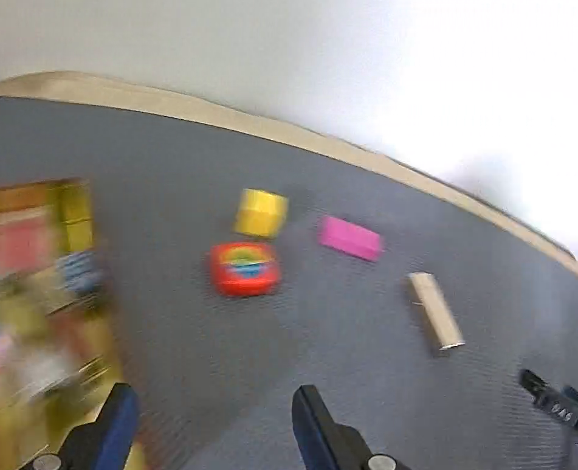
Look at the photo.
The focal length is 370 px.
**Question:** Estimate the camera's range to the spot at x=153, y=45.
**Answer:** About 0.467 meters.

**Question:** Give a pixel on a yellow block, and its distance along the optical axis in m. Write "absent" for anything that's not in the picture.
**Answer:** x=261, y=214, 0.335 meters

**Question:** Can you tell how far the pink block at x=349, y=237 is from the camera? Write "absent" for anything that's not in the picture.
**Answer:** About 0.373 meters.

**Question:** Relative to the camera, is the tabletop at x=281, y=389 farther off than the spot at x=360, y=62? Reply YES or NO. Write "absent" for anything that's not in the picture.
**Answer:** NO.

